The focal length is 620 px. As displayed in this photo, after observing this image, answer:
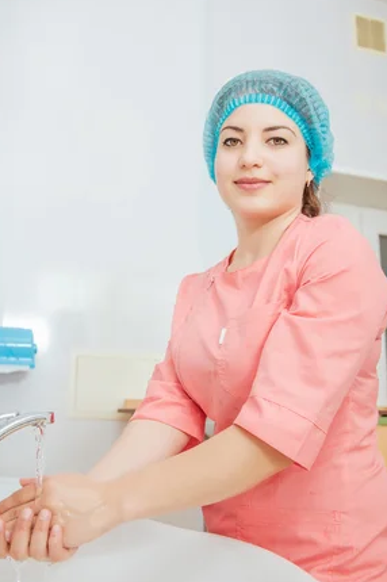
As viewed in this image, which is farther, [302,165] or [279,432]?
[302,165]

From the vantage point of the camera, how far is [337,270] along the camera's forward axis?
2.47ft

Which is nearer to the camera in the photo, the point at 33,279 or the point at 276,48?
the point at 33,279

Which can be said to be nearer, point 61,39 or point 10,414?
point 10,414

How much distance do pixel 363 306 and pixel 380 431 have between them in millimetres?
1027

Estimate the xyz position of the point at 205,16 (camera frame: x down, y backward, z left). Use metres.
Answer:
(-1.03, -2.33, -0.04)

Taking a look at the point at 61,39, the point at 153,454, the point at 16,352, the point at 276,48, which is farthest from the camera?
the point at 276,48

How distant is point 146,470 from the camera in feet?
2.11

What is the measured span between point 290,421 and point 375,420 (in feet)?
0.75

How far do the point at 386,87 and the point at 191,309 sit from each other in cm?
213

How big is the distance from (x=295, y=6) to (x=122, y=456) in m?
2.35

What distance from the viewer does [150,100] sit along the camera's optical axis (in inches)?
85.7

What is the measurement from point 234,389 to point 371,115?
2.15 meters

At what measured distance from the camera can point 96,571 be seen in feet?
2.21

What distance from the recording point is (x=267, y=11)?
8.48ft

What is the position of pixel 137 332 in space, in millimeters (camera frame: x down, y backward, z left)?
(134, -2029, 183)

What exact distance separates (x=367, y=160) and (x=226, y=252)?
808 millimetres

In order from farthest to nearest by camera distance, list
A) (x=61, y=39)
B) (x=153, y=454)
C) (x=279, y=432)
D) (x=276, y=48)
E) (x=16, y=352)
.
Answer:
(x=276, y=48), (x=61, y=39), (x=16, y=352), (x=153, y=454), (x=279, y=432)

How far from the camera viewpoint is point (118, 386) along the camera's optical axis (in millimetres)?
1966

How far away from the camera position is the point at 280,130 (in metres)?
0.95

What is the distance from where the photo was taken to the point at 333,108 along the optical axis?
102 inches

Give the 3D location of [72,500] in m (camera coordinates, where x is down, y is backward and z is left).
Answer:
(0.20, -0.60, 0.12)

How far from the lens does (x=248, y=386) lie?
0.83 metres
